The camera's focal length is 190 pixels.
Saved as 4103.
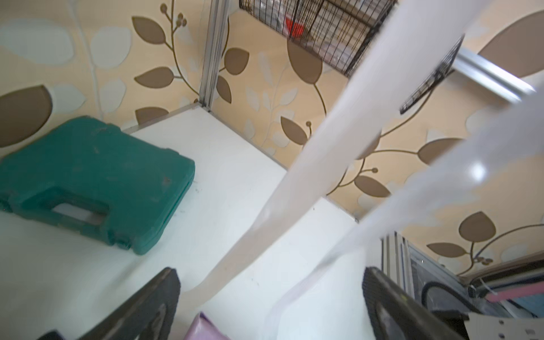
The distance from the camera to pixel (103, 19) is 13.0 inches.
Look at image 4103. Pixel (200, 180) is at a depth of 17.8 inches.
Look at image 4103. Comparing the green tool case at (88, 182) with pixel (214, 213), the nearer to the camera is the green tool case at (88, 182).
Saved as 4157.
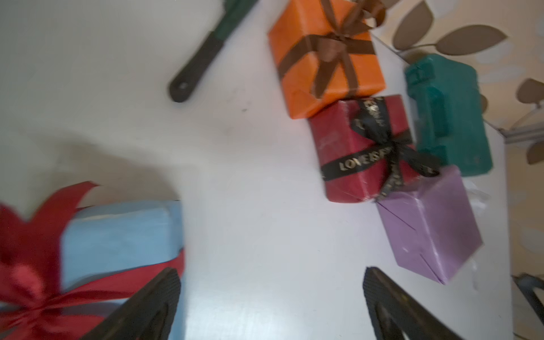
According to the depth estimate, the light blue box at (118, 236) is 5.7 inches from the camera.
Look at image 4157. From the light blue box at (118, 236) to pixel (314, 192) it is 9.7 inches.
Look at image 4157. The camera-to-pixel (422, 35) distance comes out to 16.6 inches.
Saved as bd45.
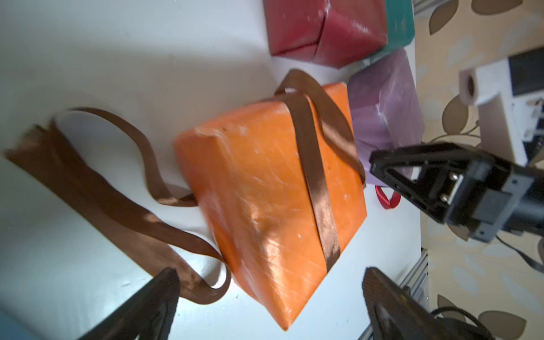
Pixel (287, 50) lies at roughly 8.1 inches from the camera.
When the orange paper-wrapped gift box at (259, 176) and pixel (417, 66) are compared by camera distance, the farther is pixel (417, 66).
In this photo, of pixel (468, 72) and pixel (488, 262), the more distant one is pixel (488, 262).
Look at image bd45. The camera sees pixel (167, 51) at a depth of 5.9 inches.
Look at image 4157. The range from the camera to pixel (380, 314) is 3.2 inches.
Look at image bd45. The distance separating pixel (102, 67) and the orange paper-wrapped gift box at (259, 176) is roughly 5.0 inches.
